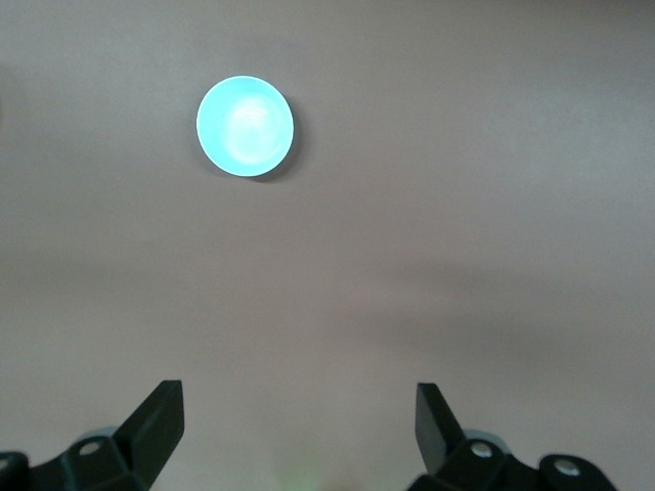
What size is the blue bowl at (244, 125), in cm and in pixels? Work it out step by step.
Physical size ≈ 12.1 cm
Edges: (245, 76), (245, 175)
Size in the image = 175 − 76 = 99 px
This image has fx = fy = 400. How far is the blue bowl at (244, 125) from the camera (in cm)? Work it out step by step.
Depth = focal length × physical size ÷ size in the image = 400 × 12.1 ÷ 99 = 48.9 cm
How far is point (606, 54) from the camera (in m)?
0.500
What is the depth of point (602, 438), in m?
0.605
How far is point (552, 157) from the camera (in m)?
0.527
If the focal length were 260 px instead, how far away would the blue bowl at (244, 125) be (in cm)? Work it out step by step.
Depth = focal length × physical size ÷ size in the image = 260 × 12.1 ÷ 99 = 31.8 cm
